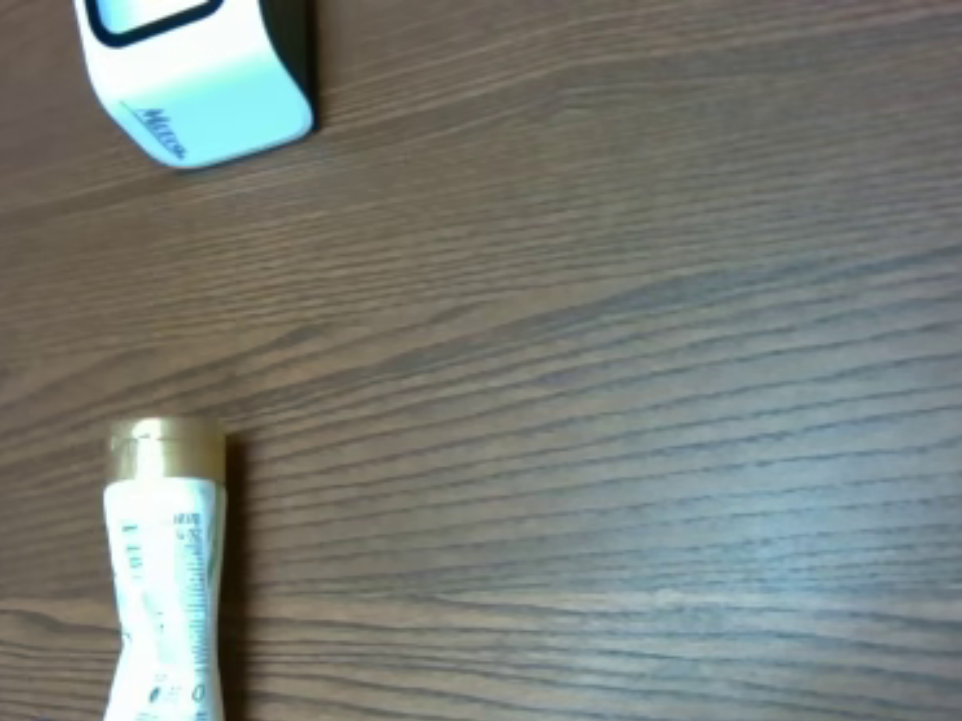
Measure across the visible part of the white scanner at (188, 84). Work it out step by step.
Real span ~ 9.4 cm
Edges: (92, 84), (307, 84)
Apparent span = 307 - 92 = 215 px
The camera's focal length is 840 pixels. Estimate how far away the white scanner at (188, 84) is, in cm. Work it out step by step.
Depth = focal length * real span / apparent span = 840 * 9.4 / 215 = 36.7 cm
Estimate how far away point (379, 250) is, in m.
0.371
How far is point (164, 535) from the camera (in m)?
0.324
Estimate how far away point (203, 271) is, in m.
0.402
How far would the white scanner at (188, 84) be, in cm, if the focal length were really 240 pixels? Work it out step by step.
Depth = focal length * real span / apparent span = 240 * 9.4 / 215 = 10.5 cm
